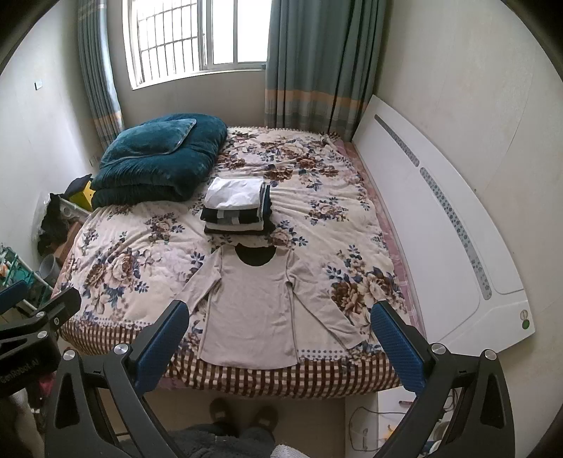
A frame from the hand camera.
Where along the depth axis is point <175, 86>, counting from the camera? Approximately 1.44 metres
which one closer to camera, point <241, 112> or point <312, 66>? Point <312, 66>
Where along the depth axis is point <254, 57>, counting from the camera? Approximately 1.39 metres
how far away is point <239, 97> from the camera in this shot Approximately 1.59 metres
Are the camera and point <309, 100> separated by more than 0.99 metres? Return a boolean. True
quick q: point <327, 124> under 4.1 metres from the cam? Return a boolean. True
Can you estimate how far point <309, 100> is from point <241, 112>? Approximately 0.62 metres
